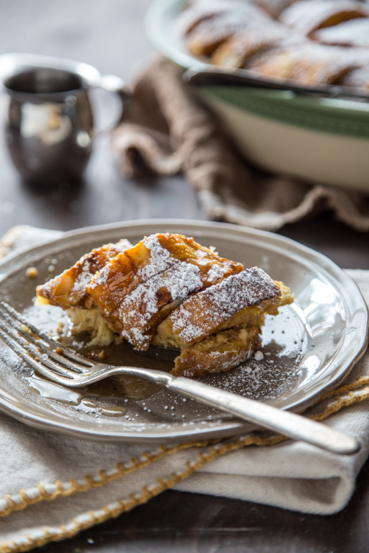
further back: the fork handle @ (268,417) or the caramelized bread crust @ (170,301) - the caramelized bread crust
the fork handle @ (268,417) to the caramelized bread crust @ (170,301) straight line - 9 centimeters
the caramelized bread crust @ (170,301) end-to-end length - 12 centimeters
